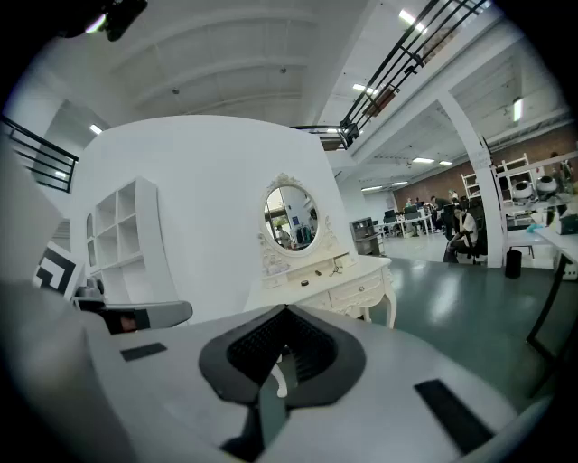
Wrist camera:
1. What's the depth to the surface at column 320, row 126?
290.3 cm
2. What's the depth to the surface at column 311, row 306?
69.7 cm
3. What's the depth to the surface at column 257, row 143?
108.7 cm
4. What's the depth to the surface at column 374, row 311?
127.0 cm
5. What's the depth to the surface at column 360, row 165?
299.6 cm
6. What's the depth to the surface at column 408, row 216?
402.2 cm
